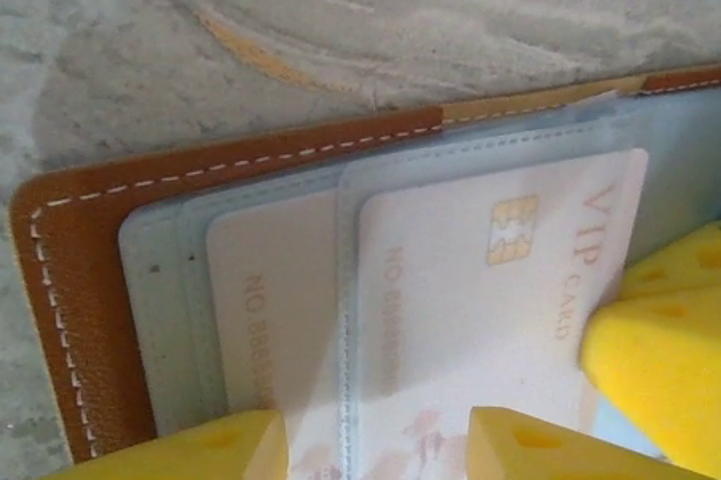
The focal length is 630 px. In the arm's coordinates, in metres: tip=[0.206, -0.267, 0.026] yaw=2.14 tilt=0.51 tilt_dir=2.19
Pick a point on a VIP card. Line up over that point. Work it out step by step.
VIP card: at (375, 463)
Spot straight below the gripper: (348, 407)
Gap right in the image ~ 0.005 m
Gap up in the image ~ -0.014 m
Image right, in the arm's axes = (cos(yaw), sin(yaw)) = (cos(2.14), sin(2.14)) = (-0.539, 0.842)
Image up, in the arm's axes = (-sin(yaw), cos(yaw)) = (-0.842, -0.539)
Move = gap right * image right + gap up * image up = 0.005 * (-0.539, 0.842) + (-0.014) * (-0.842, -0.539) = (0.009, 0.012) m
New position = tip + move = (0.206, -0.267) + (0.009, 0.012) = (0.215, -0.255) m
Distance to move = sqrt(0.009**2 + 0.012**2) = 0.015 m
Already lined up (within 0.02 m)? 0.015 < 0.02, so yes
